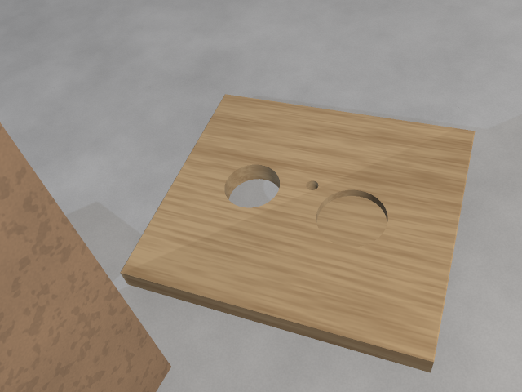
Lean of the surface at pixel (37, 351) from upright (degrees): 0°
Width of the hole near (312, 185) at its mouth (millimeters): 6 mm
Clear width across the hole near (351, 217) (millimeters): 35 mm
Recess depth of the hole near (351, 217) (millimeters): 5 mm
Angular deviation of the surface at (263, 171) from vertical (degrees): 0°
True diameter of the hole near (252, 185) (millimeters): 30 mm
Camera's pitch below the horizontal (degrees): 51°
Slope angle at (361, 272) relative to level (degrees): 0°
